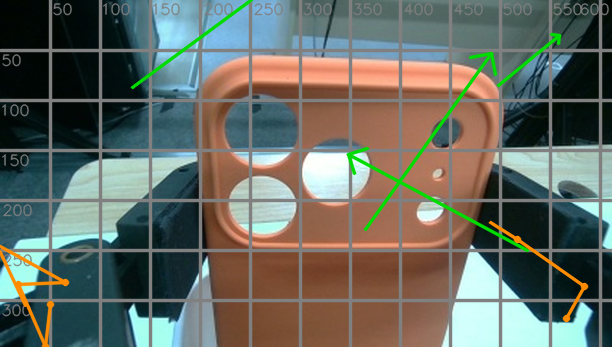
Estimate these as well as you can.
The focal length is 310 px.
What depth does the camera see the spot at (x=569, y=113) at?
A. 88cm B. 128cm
B
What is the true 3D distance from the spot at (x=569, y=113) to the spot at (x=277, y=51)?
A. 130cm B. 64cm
A
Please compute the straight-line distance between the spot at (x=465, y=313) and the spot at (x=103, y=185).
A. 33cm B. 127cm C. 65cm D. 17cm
A
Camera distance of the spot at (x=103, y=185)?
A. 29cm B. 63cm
A
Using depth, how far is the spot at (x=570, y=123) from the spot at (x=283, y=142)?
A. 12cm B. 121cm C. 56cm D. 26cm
B
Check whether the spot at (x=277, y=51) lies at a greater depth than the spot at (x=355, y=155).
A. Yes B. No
A
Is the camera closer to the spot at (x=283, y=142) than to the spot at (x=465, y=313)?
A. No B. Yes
A
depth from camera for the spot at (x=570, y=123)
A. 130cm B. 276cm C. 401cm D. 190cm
A
